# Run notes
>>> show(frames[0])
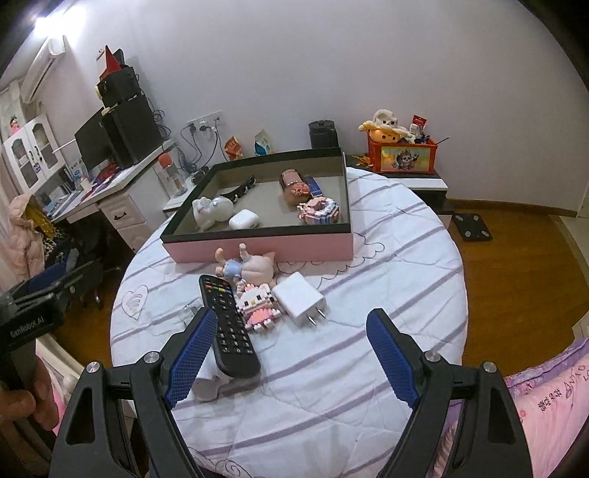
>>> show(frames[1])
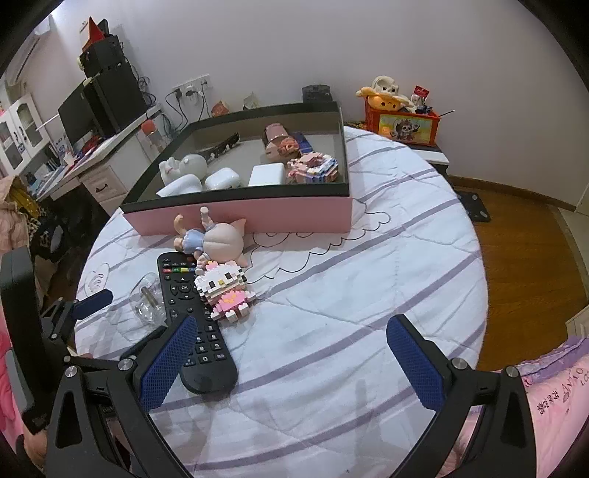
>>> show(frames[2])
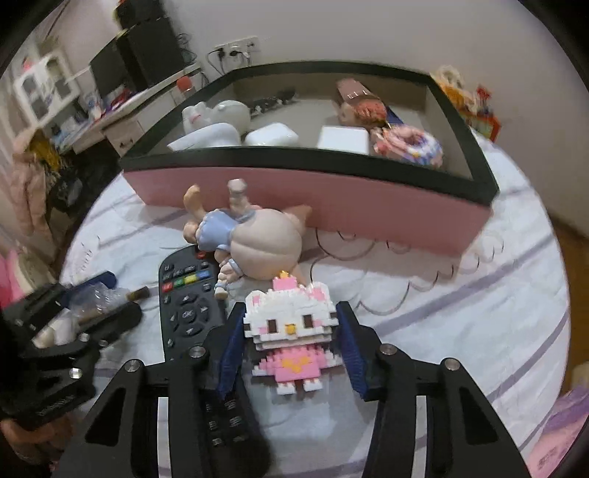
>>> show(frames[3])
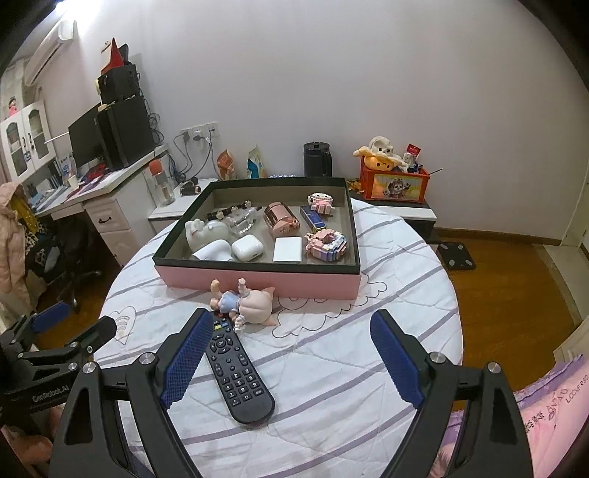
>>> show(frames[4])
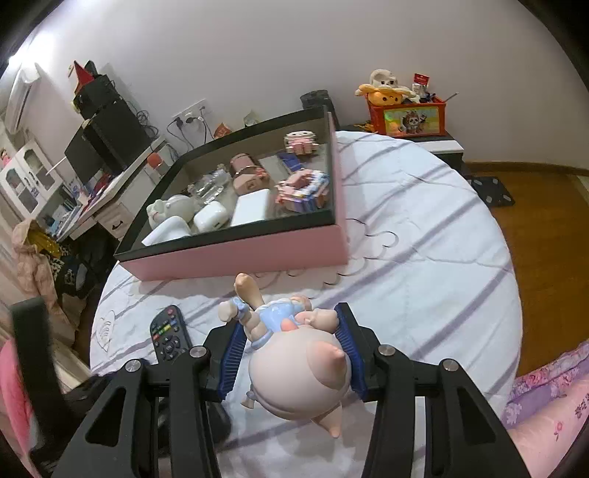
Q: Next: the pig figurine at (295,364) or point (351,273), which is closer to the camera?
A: The pig figurine at (295,364), I think.
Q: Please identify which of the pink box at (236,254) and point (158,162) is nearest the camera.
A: The pink box at (236,254) is nearer the lens.
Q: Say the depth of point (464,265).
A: 14 centimeters or so.
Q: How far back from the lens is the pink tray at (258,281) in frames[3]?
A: Approximately 27 centimeters.
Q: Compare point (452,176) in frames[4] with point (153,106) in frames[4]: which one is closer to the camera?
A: Point (452,176) in frames[4] is closest.
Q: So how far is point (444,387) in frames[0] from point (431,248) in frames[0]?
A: I get 26 centimeters.
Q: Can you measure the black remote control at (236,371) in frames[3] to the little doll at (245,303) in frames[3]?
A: I'd say 8 centimeters.
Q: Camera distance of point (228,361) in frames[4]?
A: About 8 centimeters from the camera.
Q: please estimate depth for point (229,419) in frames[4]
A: It's 13 centimeters away.
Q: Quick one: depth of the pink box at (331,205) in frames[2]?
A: 12 centimeters from the camera.
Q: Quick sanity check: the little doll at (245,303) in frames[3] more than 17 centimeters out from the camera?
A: yes
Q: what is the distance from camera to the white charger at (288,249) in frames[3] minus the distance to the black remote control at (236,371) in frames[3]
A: The white charger at (288,249) in frames[3] is farther by 11 centimeters.
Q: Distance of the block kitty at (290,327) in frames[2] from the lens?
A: I'd say 9 centimeters.
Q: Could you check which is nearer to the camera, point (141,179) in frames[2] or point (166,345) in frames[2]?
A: Going with point (166,345) in frames[2].
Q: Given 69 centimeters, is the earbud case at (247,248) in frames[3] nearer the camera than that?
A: yes
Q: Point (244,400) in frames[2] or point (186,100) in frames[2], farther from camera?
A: Point (186,100) in frames[2] is farther.
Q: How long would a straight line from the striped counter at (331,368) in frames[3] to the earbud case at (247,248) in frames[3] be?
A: About 20 centimeters apart.
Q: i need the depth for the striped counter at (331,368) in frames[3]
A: Somewhere near 21 centimeters.
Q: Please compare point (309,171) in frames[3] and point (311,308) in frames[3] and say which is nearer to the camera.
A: Point (311,308) in frames[3], it seems.
